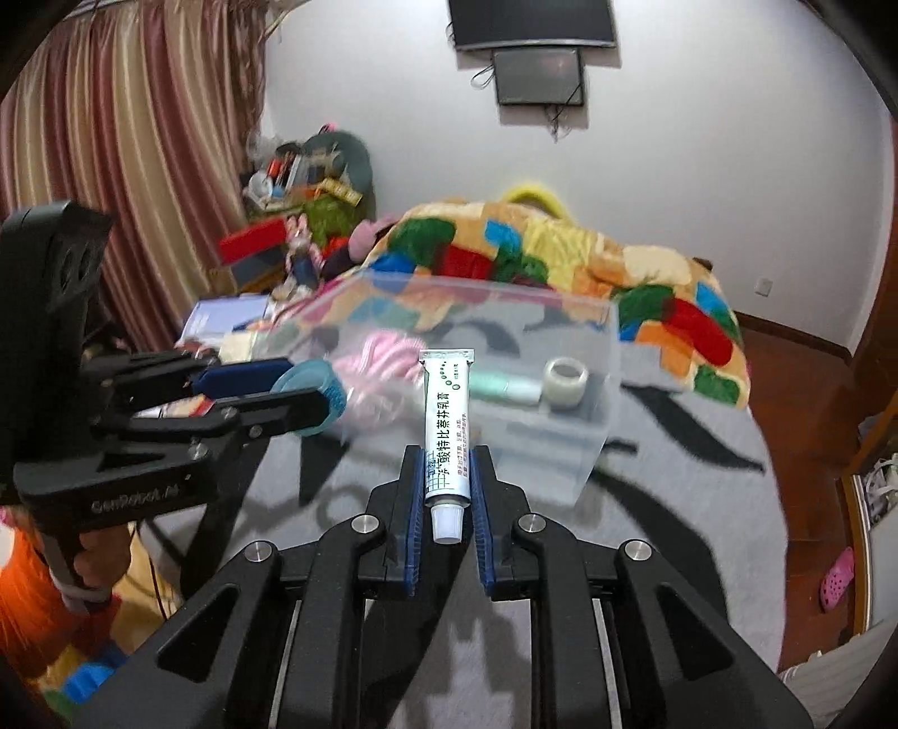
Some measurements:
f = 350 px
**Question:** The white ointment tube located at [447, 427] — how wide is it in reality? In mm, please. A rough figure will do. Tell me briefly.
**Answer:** Roughly 16 mm.

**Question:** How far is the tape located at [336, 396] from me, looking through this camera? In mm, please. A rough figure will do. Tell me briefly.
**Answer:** I'd say 160 mm.

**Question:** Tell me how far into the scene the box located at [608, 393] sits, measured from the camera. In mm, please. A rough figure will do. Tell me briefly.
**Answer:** Around 184 mm.

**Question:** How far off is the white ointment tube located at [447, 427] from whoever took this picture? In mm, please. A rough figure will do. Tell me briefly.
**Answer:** About 123 mm.

